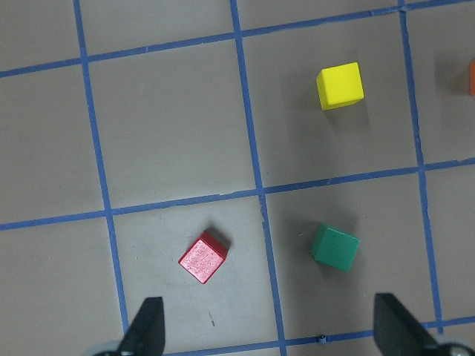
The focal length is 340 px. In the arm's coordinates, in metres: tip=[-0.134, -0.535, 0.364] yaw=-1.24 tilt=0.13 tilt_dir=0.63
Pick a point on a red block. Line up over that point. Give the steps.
Red block: at (202, 259)
Going straight down, the gripper lands at: (259, 218)
Gap right in the image ≈ -0.080 m
Gap up in the image ≈ -0.052 m
Image right, in the arm's axes = (cos(yaw), sin(yaw)) = (cos(-1.24), sin(-1.24)) = (0.325, -0.946)
Image up, in the arm's axes = (-sin(yaw), cos(yaw)) = (0.946, 0.325)
Move = gap right × image right + gap up × image up = -0.080 × (0.325, -0.946) + (-0.052) × (0.946, 0.325) = (-0.075, 0.059) m
Goal = tip + move = (-0.134, -0.535) + (-0.075, 0.059) = (-0.209, -0.476) m
Length of the move = √((-0.075)² + 0.059²) = 0.095 m
Lined up before the move (within 0.02 m)? 0.095 ≥ 0.02, so no
